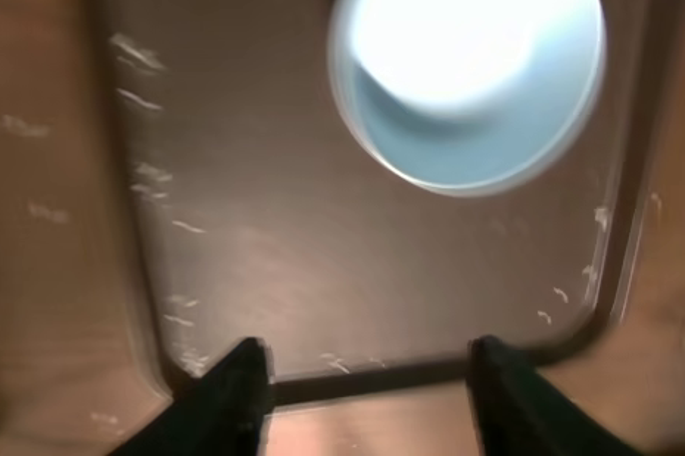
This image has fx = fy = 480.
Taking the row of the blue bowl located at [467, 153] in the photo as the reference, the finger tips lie below it.
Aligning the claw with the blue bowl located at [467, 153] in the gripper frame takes 2.2 in right and 0.9 in down.
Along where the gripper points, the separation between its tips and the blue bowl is 6.7 in.
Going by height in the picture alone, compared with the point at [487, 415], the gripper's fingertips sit higher.
